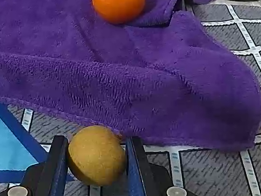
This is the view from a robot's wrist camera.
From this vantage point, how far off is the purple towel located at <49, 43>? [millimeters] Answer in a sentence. The purple towel located at <49, 43> appears at a camera distance of 196 mm.
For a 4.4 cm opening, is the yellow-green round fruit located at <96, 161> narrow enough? Yes.
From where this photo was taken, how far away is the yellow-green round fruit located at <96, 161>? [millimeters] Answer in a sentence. The depth of the yellow-green round fruit located at <96, 161> is 103 mm.
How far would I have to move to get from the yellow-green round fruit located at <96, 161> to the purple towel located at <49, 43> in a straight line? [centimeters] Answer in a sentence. The distance separating the yellow-green round fruit located at <96, 161> and the purple towel located at <49, 43> is roughly 11.6 cm.
